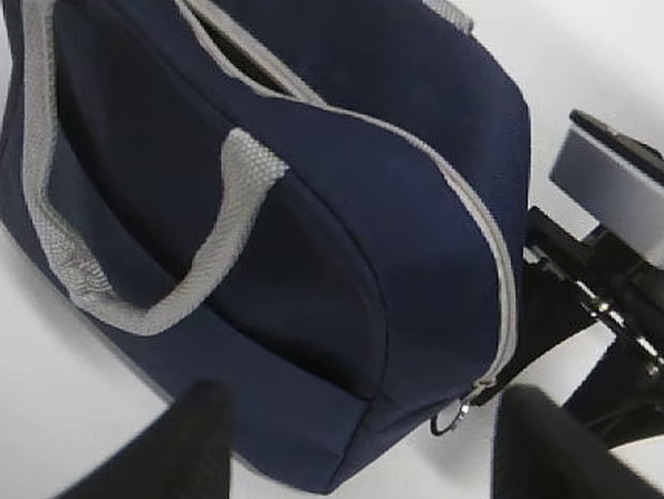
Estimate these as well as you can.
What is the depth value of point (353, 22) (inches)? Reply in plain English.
Roughly 10.3 inches.
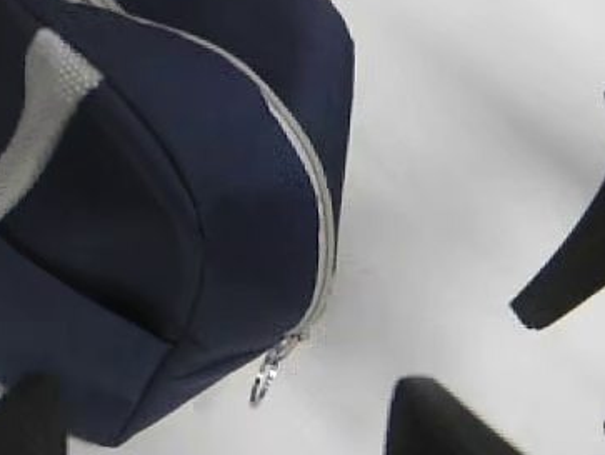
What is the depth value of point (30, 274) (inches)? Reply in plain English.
Roughly 10.9 inches.
